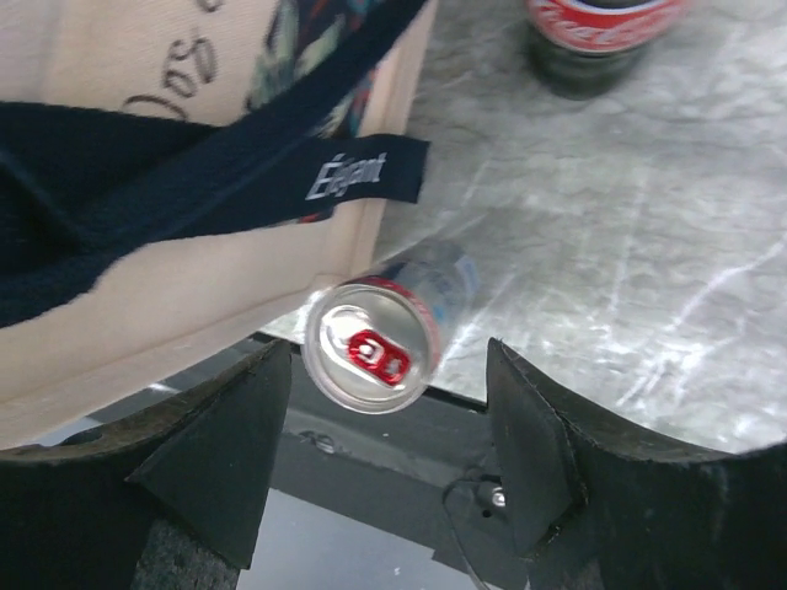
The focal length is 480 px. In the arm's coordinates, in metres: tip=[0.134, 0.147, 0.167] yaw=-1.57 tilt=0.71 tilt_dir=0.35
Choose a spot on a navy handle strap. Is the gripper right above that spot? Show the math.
Navy handle strap: pixel (357, 172)
Spot straight below the gripper: (413, 325)
Offset right in the image ≈ -0.044 m
Offset up in the image ≈ 0.056 m
Image right, in the arm's axes = (cos(yaw), sin(yaw)) = (cos(-1.57), sin(-1.57)) = (0.001, -1.000)
Image up, in the arm's axes = (-sin(yaw), cos(yaw)) = (1.000, 0.001)
Move = offset right × image right + offset up × image up = -0.044 × (0.001, -1.000) + 0.056 × (1.000, 0.001) = (0.056, 0.044) m
Goal = tip + move = (0.134, 0.147) + (0.056, 0.044) = (0.190, 0.191) m
Distance to move = √(0.056² + 0.044²) = 0.071 m
Lined up (within 0.02 m)? 0.071 ≥ 0.02, so no
